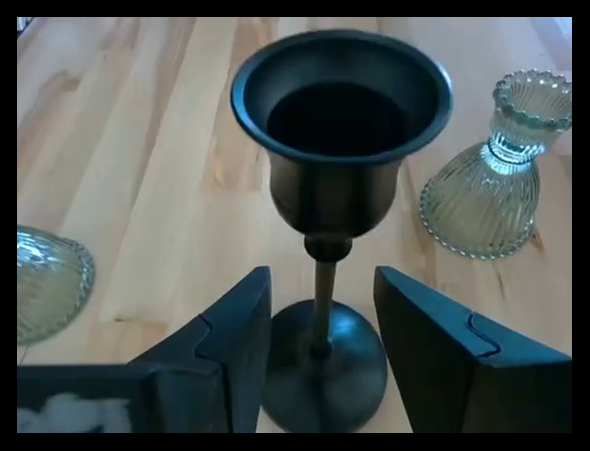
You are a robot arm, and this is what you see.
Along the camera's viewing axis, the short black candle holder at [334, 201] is 58 millimeters out.
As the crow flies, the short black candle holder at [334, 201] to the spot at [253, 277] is 45 millimeters.
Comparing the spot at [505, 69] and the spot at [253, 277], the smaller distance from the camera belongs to the spot at [253, 277].
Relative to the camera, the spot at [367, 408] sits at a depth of 170 millimeters.
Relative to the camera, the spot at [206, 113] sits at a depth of 305 millimeters.
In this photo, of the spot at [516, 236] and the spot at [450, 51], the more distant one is the spot at [450, 51].
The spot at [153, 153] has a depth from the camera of 283 millimeters.
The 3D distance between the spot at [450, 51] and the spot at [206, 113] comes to 222 millimeters.
